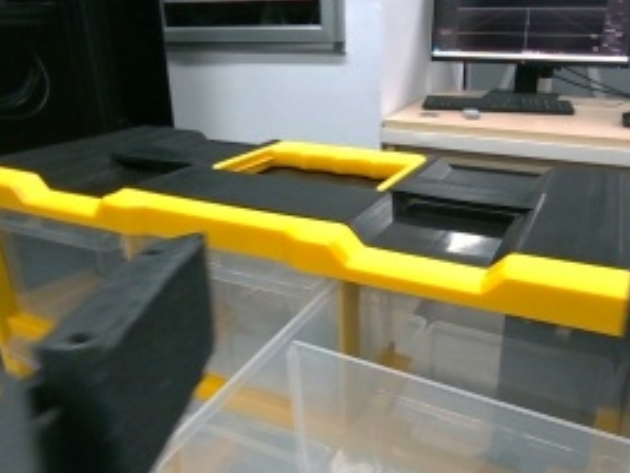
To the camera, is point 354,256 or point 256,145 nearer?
point 354,256

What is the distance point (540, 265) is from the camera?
0.178 m

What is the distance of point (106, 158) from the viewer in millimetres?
351

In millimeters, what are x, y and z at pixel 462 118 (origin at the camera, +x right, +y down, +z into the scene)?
(401, -320, 1410)

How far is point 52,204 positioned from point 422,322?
0.202 meters

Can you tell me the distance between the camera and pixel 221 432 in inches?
6.65

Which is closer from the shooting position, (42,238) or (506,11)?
(42,238)

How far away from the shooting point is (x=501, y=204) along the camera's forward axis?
0.777ft

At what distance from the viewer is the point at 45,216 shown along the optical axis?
0.300 m

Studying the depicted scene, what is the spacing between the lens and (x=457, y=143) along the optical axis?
1317 mm

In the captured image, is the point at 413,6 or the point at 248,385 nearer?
the point at 248,385

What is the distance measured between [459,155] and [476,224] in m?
1.151

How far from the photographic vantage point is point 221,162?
0.324m

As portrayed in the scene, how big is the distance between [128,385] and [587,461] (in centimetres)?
13.3

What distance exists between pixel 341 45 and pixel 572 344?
4.275ft

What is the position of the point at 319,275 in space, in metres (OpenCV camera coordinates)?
(0.003, 0.016, 0.219)

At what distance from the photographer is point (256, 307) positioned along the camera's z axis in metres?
0.259
